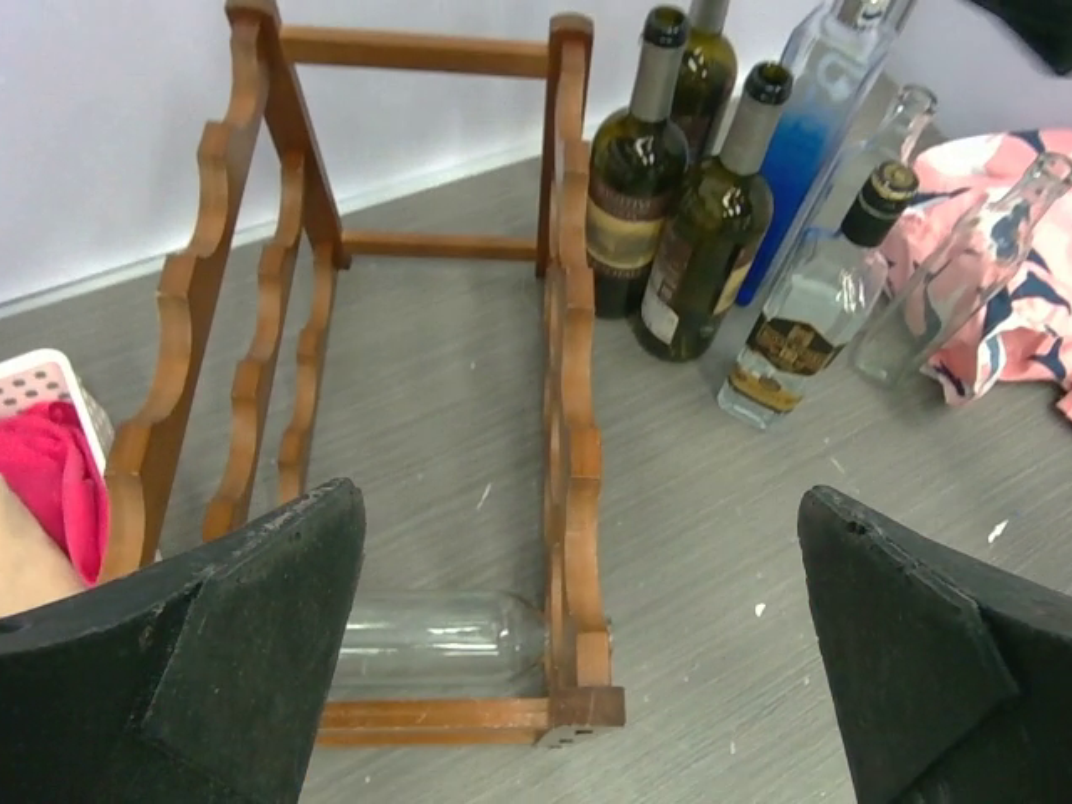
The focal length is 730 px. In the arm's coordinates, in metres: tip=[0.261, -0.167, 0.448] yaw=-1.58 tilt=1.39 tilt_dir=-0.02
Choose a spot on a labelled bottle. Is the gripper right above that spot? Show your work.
Labelled bottle: pixel (824, 288)
Where the gripper would land: (527, 722)
Offset right in the picture ≈ 0.185 m
Offset up in the picture ≈ 0.253 m
Picture right, in the arm's axes = (cos(yaw), sin(yaw)) = (cos(-1.58), sin(-1.58)) = (-0.009, -1.000)
Picture up, in the arm's axes = (-sin(yaw), cos(yaw)) = (1.000, -0.009)
Move = offset right * picture right + offset up * picture up = 0.185 * (-0.009, -1.000) + 0.253 * (1.000, -0.009) = (0.251, -0.187) m
Target = tip + move = (0.261, -0.167) + (0.251, -0.187) = (0.512, -0.354) m
Length of the move = sqrt(0.251^2 + (-0.187)^2) = 0.313 m
Lined up (within 0.02 m)? 0.313 >= 0.02, so no
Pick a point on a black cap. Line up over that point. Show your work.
Black cap: pixel (662, 32)
Where the gripper would land: (527, 722)
Offset right in the picture ≈ 0.060 m
Offset up in the picture ≈ 0.366 m
Picture right, in the arm's axes = (cos(yaw), sin(yaw)) = (cos(-1.58), sin(-1.58)) = (-0.009, -1.000)
Picture up, in the arm's axes = (-sin(yaw), cos(yaw)) = (1.000, -0.009)
Move = offset right * picture right + offset up * picture up = 0.060 * (-0.009, -1.000) + 0.366 * (1.000, -0.009) = (0.365, -0.063) m
Target = tip + move = (0.261, -0.167) + (0.365, -0.063) = (0.626, -0.230) m
Length of the move = sqrt(0.365^2 + (-0.063)^2) = 0.370 m
Lined up before moving (within 0.02 m)? 0.370 >= 0.02, so no
